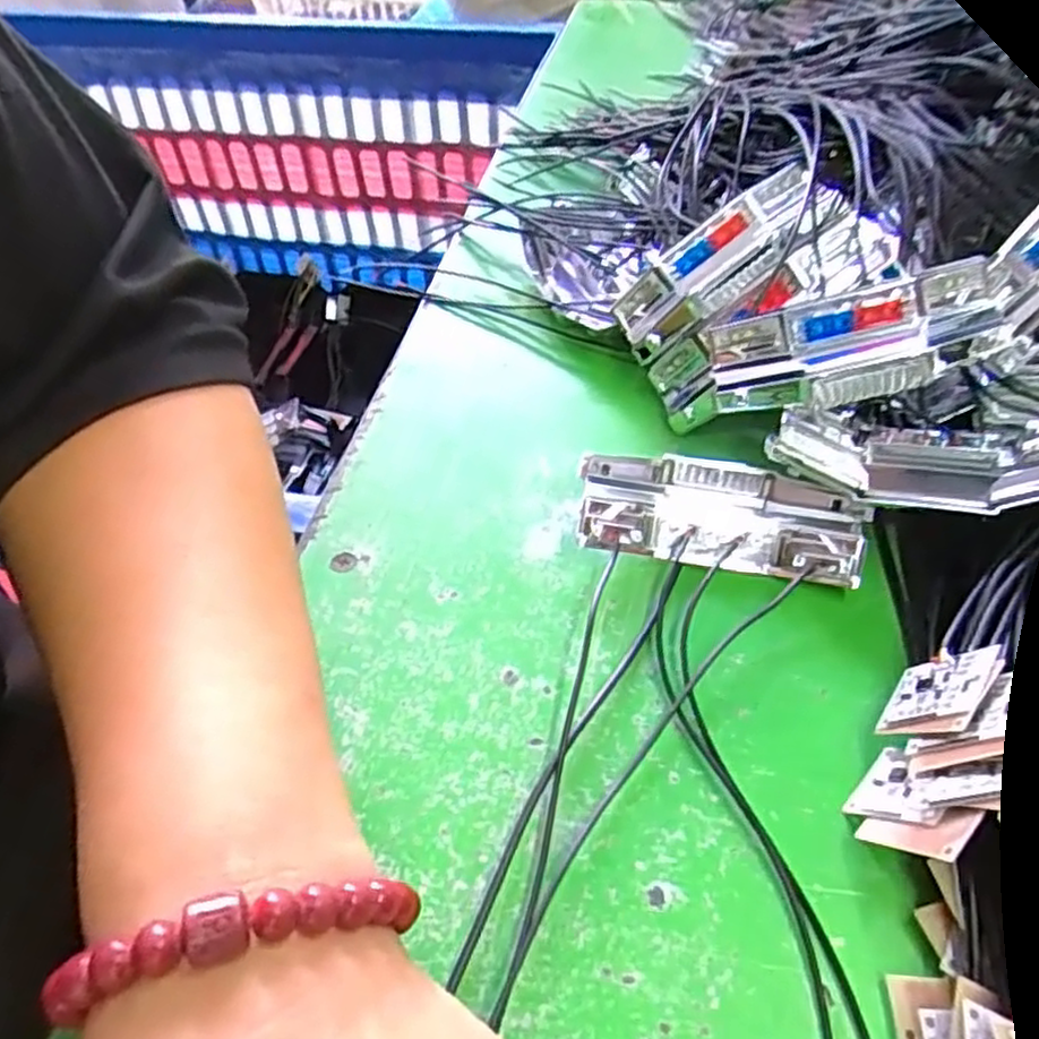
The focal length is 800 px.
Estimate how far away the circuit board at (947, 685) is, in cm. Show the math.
Edge pixels: (875, 732), (1001, 648)
Physical span ≈ 4.3 cm
Span in pixels = sqrt((1001 - 875)^2 + (732 - 648)^2) = 151 px
Distance from the camera = focal length * physical span / span in pixels = 800 * 4.3 / 151 = 22.8 cm
